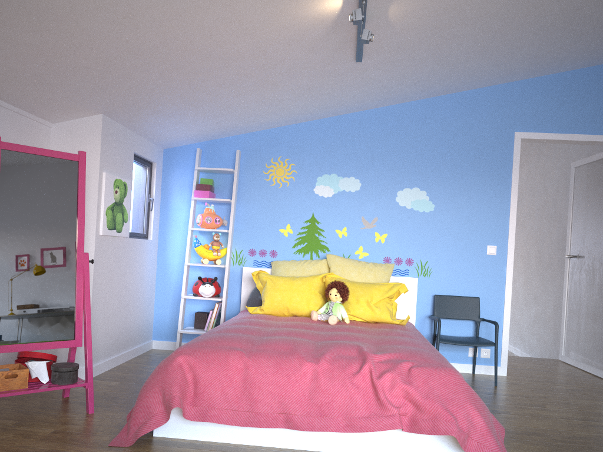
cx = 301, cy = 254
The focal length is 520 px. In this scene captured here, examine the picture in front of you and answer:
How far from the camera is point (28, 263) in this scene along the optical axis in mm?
2834

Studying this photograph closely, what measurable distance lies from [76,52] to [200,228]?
2.28m

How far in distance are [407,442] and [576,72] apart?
3.68 meters

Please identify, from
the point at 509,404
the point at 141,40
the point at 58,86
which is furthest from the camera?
the point at 509,404

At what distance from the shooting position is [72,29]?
2.42m

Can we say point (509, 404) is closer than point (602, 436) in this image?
No

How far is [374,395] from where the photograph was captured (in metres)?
2.49

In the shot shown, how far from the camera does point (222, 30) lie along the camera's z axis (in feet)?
8.83

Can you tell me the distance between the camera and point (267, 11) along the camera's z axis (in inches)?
101

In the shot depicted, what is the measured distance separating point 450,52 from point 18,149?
2.78 metres

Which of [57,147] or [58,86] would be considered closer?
[58,86]

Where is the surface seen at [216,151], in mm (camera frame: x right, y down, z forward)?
(-773, -944, 4768)

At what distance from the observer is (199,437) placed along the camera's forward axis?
8.53 ft

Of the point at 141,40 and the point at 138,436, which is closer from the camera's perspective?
the point at 138,436

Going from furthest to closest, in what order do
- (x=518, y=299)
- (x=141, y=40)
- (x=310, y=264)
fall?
1. (x=518, y=299)
2. (x=310, y=264)
3. (x=141, y=40)

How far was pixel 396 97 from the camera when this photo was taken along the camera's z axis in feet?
14.5

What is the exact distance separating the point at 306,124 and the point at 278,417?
2946 mm

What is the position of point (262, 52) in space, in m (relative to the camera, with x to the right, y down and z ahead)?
(-0.23, -1.18, 3.04)

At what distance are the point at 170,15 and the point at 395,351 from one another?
2022 mm

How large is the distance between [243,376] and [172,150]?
286 centimetres

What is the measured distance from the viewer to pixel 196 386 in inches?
101

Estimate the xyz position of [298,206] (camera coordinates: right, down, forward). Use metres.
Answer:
(-0.03, -0.44, 4.70)

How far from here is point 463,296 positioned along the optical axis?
4.53 metres
